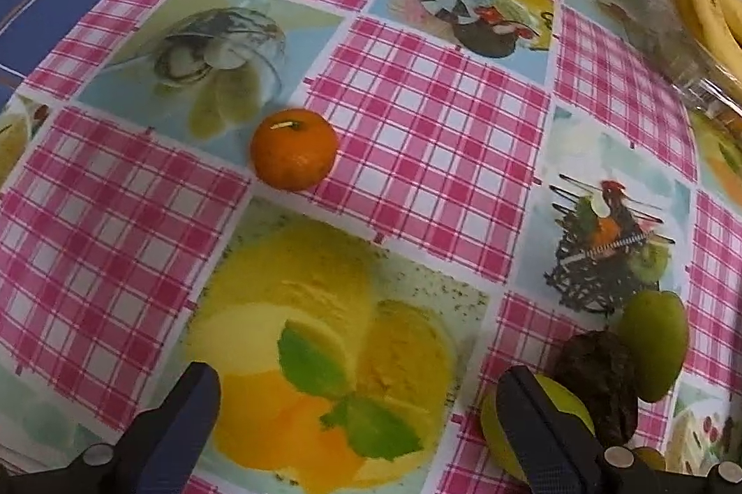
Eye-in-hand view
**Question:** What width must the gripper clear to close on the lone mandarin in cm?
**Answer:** 3.6 cm

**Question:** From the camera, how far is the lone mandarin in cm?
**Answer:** 16.5 cm

